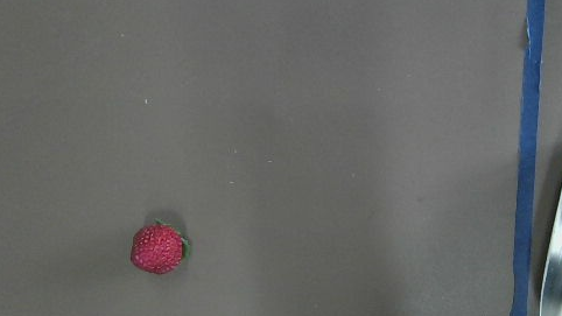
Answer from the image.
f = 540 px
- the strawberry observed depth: 34 cm
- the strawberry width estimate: 3 cm
